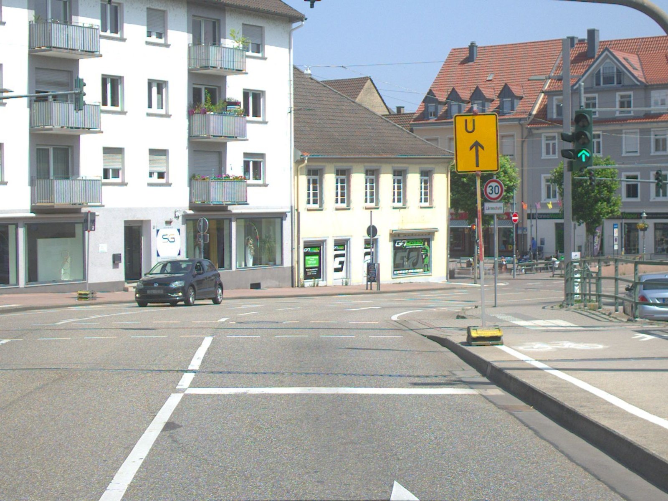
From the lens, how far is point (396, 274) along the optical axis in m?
72.1

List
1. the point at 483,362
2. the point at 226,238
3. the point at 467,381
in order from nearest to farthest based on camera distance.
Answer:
the point at 467,381 → the point at 483,362 → the point at 226,238

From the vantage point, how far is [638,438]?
984 cm

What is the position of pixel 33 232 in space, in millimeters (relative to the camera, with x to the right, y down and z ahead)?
(-10875, -632, 51706)

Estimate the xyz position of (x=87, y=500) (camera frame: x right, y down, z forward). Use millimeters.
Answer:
(-1422, 1431, 8238)

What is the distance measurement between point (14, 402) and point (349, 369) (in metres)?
4.53

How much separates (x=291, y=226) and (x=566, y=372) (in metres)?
51.7

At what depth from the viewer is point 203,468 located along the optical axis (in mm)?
9282

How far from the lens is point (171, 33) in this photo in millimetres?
58374

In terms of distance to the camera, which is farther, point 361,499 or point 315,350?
point 315,350

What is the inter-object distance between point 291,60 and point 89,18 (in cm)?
1346

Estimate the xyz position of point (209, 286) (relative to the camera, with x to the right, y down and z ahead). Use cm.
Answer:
(-370, 107, 4247)

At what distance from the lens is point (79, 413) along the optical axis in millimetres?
12286

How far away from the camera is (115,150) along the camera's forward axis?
55.4m

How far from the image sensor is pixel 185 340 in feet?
67.1

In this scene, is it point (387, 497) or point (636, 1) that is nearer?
point (387, 497)

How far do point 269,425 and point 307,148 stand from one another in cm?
5499

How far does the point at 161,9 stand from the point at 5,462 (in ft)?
163

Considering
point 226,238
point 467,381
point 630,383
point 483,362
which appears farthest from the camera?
point 226,238

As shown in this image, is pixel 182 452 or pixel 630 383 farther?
pixel 630 383

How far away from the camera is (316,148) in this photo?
6692cm

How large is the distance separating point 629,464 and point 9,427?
486 cm

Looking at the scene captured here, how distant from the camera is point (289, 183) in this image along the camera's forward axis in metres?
65.2
